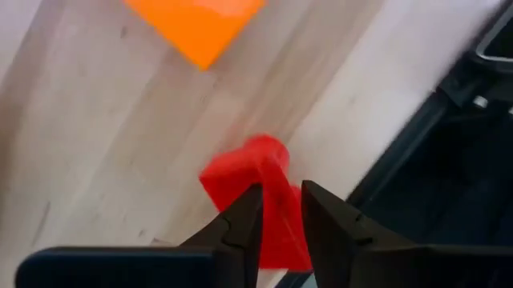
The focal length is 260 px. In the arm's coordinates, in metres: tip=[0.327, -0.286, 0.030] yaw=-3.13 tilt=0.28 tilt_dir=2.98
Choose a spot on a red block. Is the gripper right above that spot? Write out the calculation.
Red block: at (277, 200)
Spot straight below the gripper: (282, 191)
Error right in the image ≈ -0.003 m
Error up in the image ≈ -0.002 m
Image right, in the arm's axes = (cos(yaw), sin(yaw)) = (cos(-3.13), sin(-3.13)) = (-1.000, -0.012)
Image up, in the arm's axes = (-sin(yaw), cos(yaw)) = (0.012, -1.000)
Move = error right × image right + error up × image up = -0.003 × (-1.000, -0.012) + (-0.002) × (0.012, -1.000) = (0.003, 0.002) m
Target = tip + move = (0.327, -0.286) + (0.003, 0.002) = (0.330, -0.284) m
Length of the move = √(0.003² + 0.002²) = 0.004 m
Lined up (within 0.02 m)? 0.004 < 0.02, so yes
